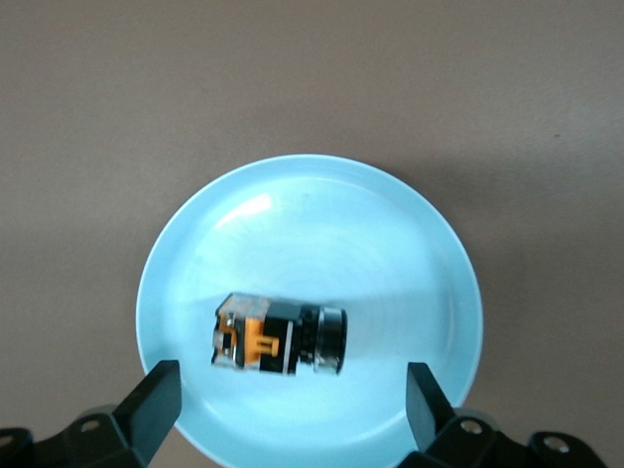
Give me the range from the camera to point (x=211, y=113).
214mm.

What distance separates point (x=586, y=394) from the camera?
223mm.

Range to point (x=45, y=241)?
226mm.

